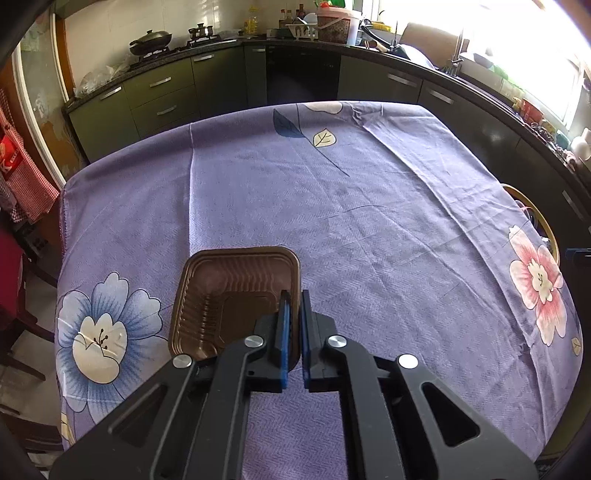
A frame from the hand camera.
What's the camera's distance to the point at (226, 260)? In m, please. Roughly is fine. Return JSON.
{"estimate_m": 0.13}
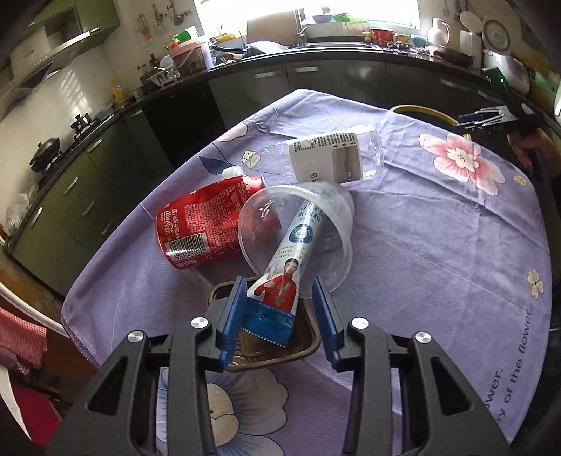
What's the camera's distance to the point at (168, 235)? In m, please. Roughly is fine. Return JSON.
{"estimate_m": 0.17}
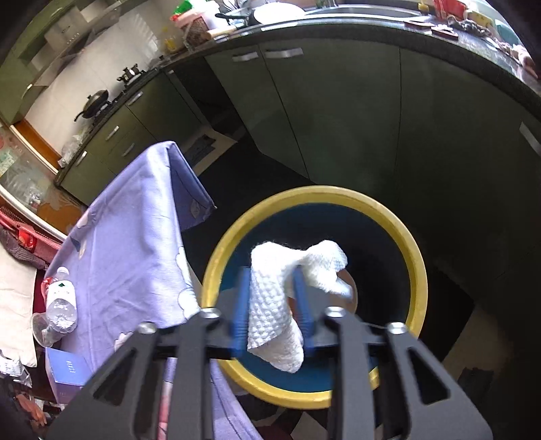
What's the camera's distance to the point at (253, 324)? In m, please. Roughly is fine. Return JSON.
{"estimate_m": 0.10}
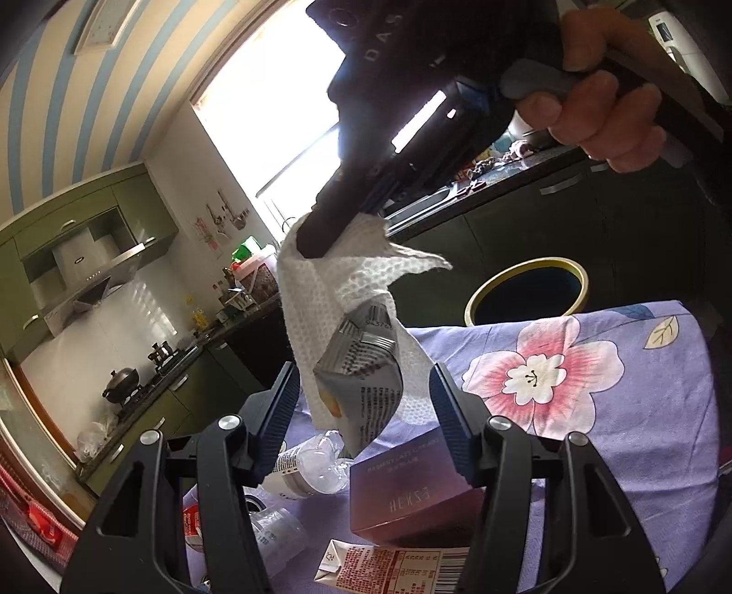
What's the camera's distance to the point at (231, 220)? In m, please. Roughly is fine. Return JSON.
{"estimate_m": 1.74}
